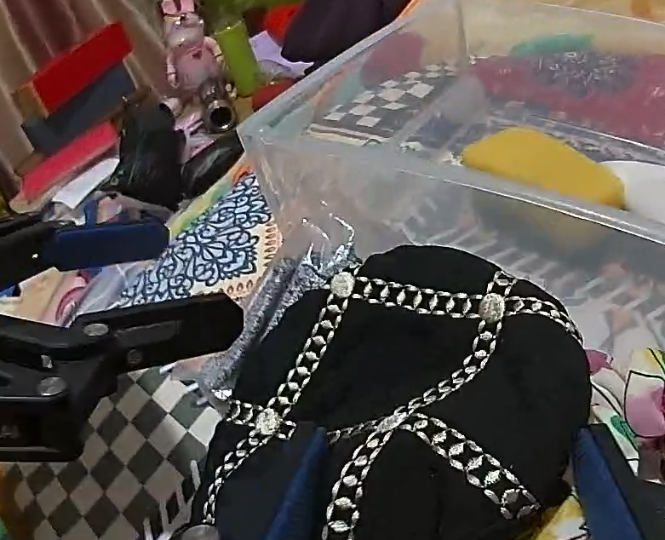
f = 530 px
> Between pixel x=622, y=102 and pixel x=366, y=496, what's closest to the camera? Reply in plain English.
Of pixel x=622, y=102 and pixel x=366, y=496, nearest the camera position is pixel x=366, y=496.
> Distance of pixel x=405, y=420 from the lens (meters)? A rough figure will do. Reply in plain English.
From the lens, pixel x=405, y=420 is about 0.11 metres away.
> For this image, determine the depth of pixel x=80, y=56. I need it in meters. A rough figure will do. Reply in plain English.
Relative to the camera, pixel x=80, y=56 sits at a depth of 1.04 metres.
> Estimate depth: pixel x=293, y=99. I need it in meters. A rough figure will do. Reply in plain English.
From the look of it, pixel x=293, y=99 is 0.20 metres from the camera.
> Pixel x=268, y=530 or pixel x=115, y=370: which one is farther away from the camera? Reply in plain English.
Depth comparison of pixel x=268, y=530 and pixel x=115, y=370: the farther is pixel x=115, y=370.
> What distance separates pixel x=405, y=420 from pixel x=366, y=496 (meters)? A rough figure will do. Reply in plain English.
The segment joining pixel x=405, y=420 and pixel x=366, y=496 has a length of 0.02 metres.
> How far off is pixel x=115, y=370 from pixel x=622, y=102 (meters)? A rough figure will do. Reply in plain English.
The distance from pixel x=622, y=102 to pixel x=115, y=370 is 0.26 metres.
